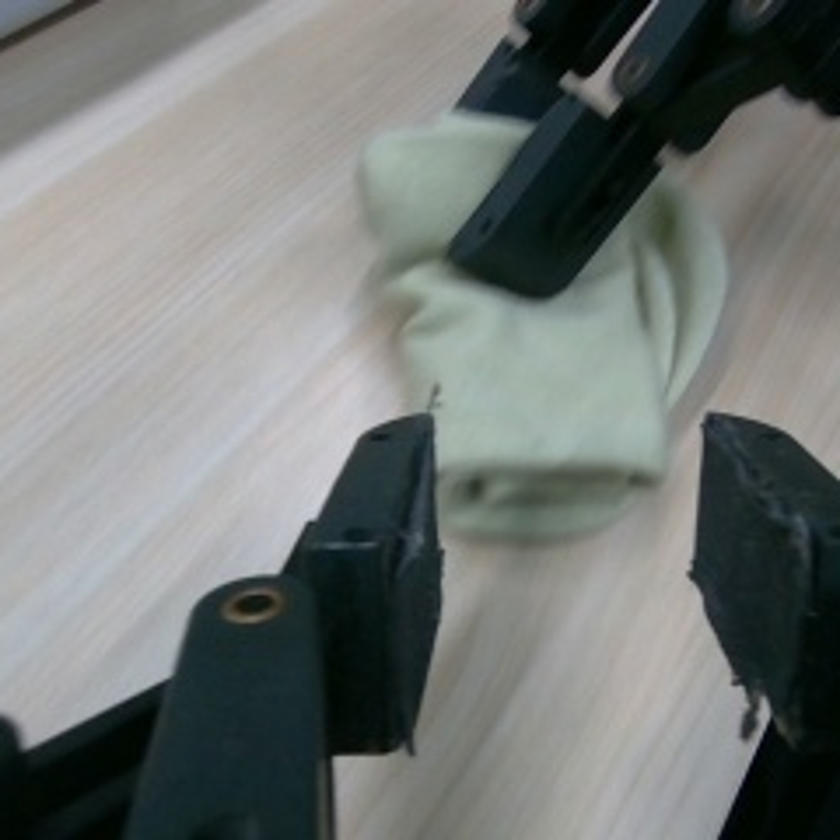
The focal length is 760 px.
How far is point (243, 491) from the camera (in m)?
0.14
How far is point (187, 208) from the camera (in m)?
0.18
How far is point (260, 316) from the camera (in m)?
0.17
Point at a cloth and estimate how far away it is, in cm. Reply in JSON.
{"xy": [554, 376], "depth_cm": 15.0}
